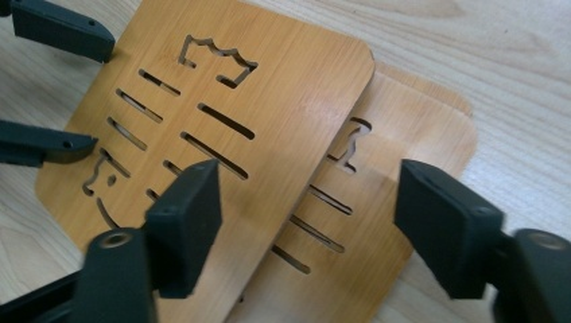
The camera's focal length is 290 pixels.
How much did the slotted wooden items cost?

I can't tell their price from the photo.

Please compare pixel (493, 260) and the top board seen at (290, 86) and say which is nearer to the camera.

Pixel (493, 260).

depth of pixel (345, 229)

119mm.

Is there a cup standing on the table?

No, there is no cup in view.

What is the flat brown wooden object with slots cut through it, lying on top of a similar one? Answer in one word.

Board

